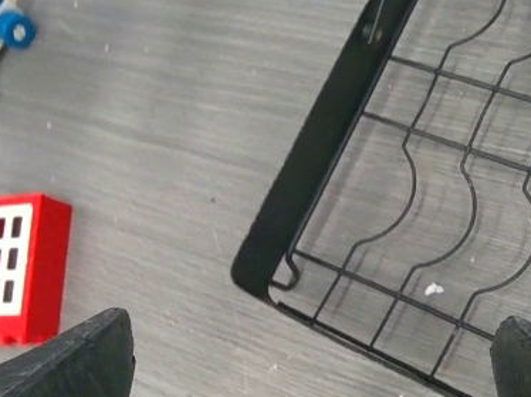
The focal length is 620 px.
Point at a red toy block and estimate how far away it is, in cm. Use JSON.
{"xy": [6, 311], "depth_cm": 39.6}
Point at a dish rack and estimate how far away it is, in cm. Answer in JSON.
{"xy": [474, 204], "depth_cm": 34.6}
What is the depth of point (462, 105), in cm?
36.5
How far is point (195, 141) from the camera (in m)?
0.42
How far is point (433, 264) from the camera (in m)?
0.35
